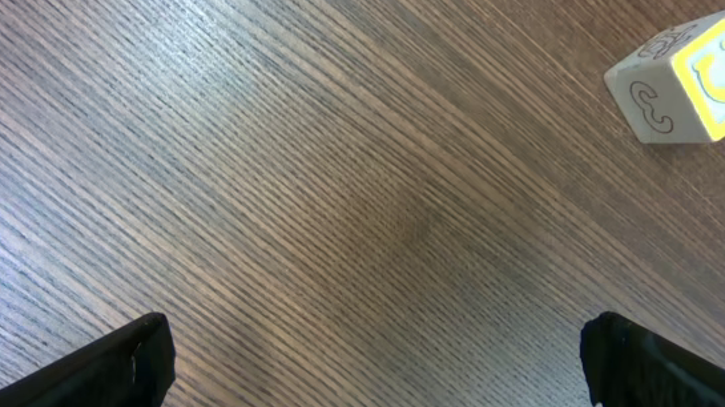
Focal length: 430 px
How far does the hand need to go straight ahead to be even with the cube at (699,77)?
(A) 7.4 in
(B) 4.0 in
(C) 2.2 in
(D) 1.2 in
C
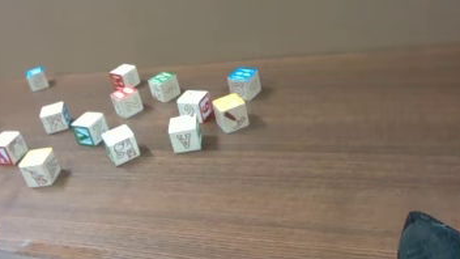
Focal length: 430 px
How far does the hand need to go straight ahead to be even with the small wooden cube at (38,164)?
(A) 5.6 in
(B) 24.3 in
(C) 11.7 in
C
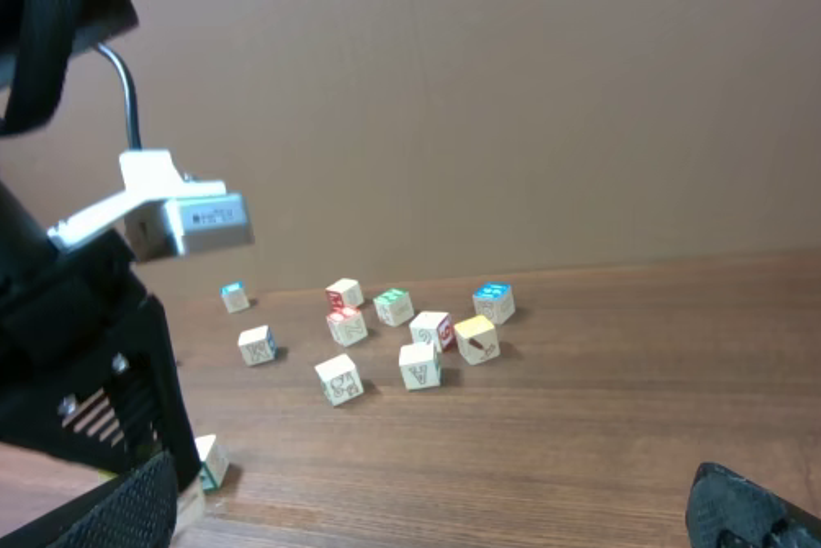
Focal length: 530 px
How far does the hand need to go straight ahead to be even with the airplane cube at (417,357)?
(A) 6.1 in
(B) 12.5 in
B
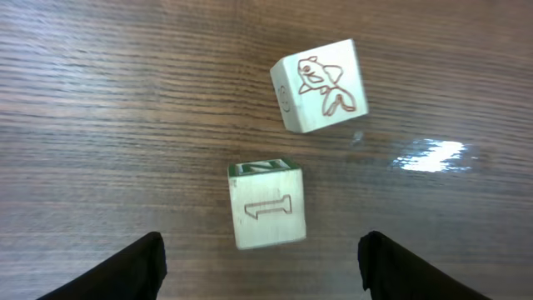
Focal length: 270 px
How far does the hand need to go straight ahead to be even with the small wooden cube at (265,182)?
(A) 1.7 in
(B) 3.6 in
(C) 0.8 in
C
